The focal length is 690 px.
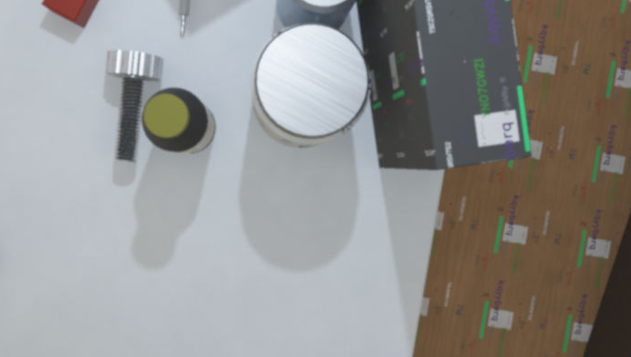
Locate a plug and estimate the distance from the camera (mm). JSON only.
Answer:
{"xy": [185, 2], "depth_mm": 604}

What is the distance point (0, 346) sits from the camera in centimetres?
60.8

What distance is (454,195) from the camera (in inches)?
54.67

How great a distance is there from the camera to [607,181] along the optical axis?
55.59 inches

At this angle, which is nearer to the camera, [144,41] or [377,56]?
[377,56]

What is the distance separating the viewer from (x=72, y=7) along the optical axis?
1.886 feet

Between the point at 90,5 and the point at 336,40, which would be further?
the point at 90,5

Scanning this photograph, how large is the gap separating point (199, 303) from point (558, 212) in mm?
987

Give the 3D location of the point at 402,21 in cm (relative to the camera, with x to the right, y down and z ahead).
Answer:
(5.8, -10.4, 45.4)

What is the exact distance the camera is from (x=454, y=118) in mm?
422

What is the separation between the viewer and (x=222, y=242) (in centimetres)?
62.1

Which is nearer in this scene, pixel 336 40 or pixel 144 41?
pixel 336 40

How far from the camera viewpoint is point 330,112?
0.475m

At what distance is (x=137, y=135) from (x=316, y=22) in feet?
0.644

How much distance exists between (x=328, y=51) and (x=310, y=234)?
207 millimetres

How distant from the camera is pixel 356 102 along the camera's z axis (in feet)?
1.564

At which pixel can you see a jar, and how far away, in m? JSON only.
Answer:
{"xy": [309, 85], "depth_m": 0.474}

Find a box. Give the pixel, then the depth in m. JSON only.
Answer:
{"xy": [442, 58], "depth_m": 0.421}

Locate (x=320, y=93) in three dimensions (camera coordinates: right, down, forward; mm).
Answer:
(3, -59, 475)

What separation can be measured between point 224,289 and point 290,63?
0.242 meters
